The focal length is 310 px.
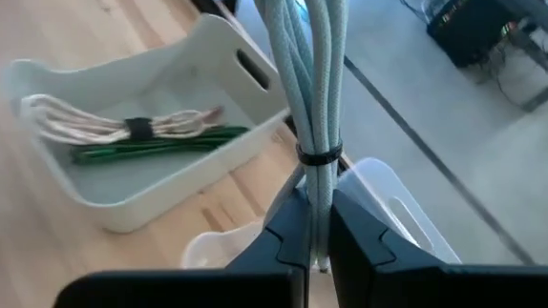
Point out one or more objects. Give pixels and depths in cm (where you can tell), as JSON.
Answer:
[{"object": "clear container", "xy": [400, 205]}, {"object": "white bin", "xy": [133, 181], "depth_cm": 28.3}, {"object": "pale coiled USB cable", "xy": [309, 62]}, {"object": "black tie", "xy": [319, 154]}]

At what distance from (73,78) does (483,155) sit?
2219 millimetres

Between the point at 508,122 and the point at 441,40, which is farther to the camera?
the point at 441,40

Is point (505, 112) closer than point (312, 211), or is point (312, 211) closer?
point (312, 211)

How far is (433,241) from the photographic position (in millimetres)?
264

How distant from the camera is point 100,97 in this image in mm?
302

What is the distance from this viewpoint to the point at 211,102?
35.7cm

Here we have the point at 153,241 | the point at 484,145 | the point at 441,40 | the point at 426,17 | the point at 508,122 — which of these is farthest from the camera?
the point at 426,17

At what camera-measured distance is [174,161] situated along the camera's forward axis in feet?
0.996

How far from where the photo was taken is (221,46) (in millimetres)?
335

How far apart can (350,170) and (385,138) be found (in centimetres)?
153.0

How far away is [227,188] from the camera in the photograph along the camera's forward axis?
314 millimetres

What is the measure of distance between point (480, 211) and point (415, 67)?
3.566 feet

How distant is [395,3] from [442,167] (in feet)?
5.334

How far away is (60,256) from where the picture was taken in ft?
0.805

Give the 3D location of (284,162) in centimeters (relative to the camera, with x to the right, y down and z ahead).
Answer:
(1.2, 1.0, 34.9)

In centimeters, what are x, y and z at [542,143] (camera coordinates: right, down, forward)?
(199.3, -7.7, 215.9)

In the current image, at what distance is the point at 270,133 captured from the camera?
0.308 m
